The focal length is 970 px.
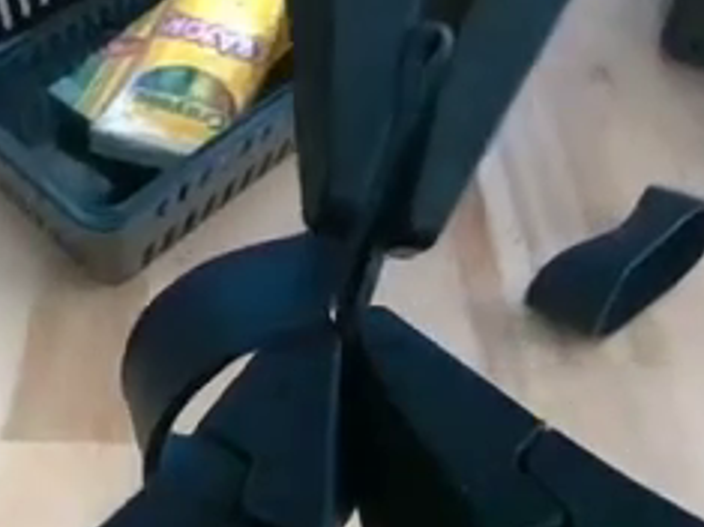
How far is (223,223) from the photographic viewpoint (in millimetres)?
257

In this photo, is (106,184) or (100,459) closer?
(100,459)

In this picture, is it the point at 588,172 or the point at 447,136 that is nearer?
the point at 447,136

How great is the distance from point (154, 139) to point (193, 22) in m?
0.035

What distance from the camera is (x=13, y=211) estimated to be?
0.249 metres

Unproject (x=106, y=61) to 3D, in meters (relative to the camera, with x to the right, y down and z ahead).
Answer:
(-0.068, -0.056, 0.259)

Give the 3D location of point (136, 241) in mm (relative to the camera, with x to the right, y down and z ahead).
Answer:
(-50, -5, 221)

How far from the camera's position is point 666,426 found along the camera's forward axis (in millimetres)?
248

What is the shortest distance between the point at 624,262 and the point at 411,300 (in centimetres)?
5.3

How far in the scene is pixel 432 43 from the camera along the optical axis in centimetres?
10.0

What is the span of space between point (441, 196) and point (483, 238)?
0.570ft

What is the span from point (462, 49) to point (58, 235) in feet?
0.516

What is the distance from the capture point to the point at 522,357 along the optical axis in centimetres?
25.3

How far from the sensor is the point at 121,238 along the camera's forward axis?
0.702 feet

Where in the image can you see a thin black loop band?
(187,348)

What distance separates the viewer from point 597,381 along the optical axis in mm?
253

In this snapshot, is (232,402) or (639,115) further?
(639,115)

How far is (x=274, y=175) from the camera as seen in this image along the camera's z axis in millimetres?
269
